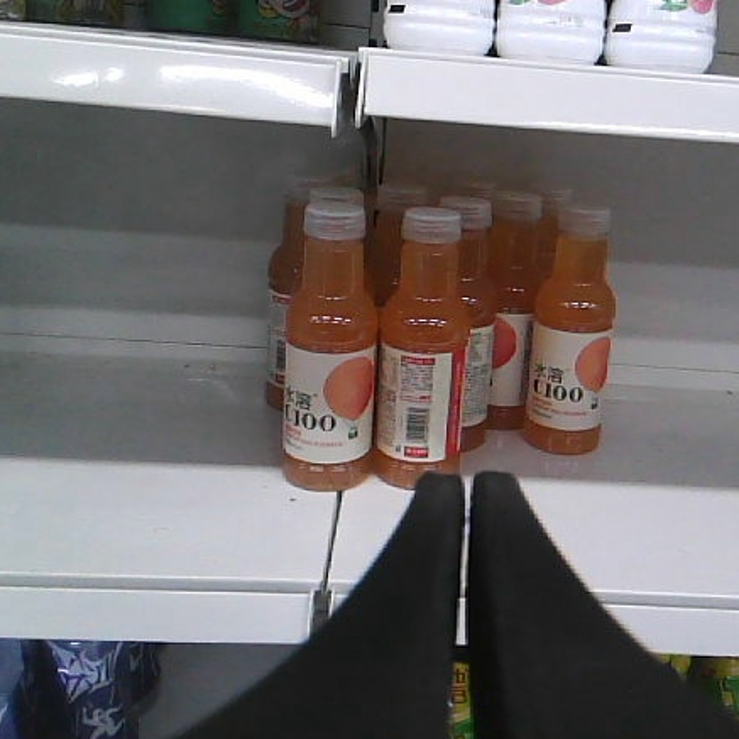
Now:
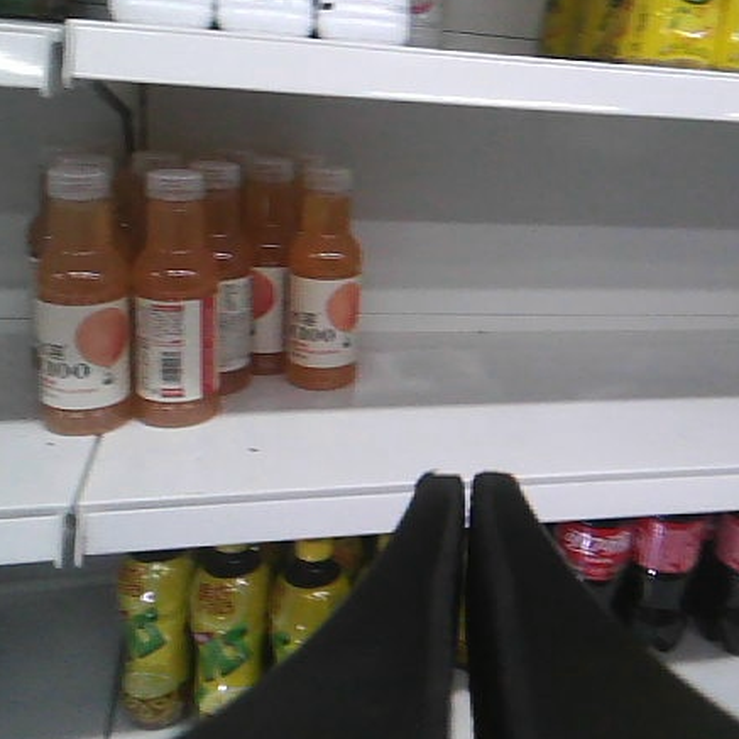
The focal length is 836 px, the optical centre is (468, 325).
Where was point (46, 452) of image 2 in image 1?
[288, 509]
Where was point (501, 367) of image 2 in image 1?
out of view
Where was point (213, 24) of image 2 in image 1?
[492, 50]
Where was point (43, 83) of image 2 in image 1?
[332, 120]
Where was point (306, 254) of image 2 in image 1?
[556, 302]
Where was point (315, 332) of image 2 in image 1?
[560, 389]
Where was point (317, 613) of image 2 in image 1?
hidden
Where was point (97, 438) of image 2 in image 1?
[338, 496]
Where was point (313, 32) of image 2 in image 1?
[601, 59]
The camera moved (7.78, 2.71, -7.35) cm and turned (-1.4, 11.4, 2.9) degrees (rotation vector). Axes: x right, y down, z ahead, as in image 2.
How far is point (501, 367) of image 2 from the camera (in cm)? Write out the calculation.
In image 1: out of view, so can't triangulate
Depth ≈ 84.8 cm
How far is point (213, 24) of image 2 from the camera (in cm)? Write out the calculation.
In image 1: (492, 50)
Lens distortion: small
Corrected for the turn = (492, 50) rotated by (1.4, -11.4, -2.9) degrees = (309, 26)
Parallax in x = 309 − 213 = 96 px
Pixels from centre = 309 − 468 = -159 px
Depth = (focal length × move right − pixels from centre × move ahead) / parallax = (836 × 7.78 − (-159) × (-7.35)) / 96 = (6504.08 − 1168.65) / 96 = 5335.43 / 96 = 55.6 cm
